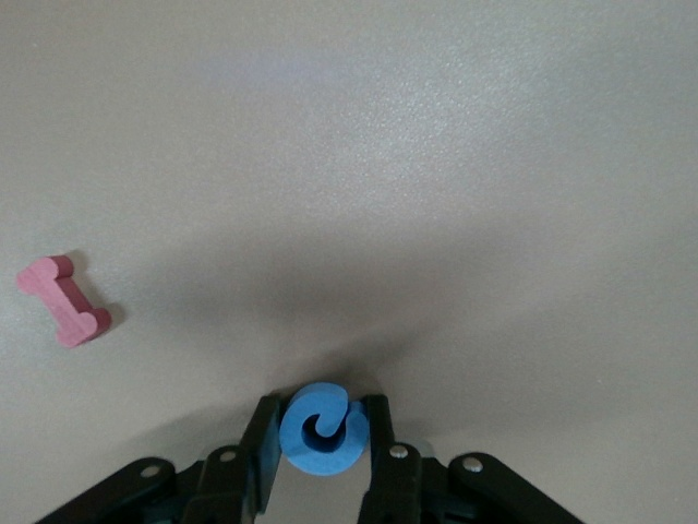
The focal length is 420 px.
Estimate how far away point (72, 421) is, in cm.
16.2
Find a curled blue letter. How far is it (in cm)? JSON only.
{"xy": [323, 433], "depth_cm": 14.8}
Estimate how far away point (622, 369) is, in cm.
15.3
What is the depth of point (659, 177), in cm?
14.4
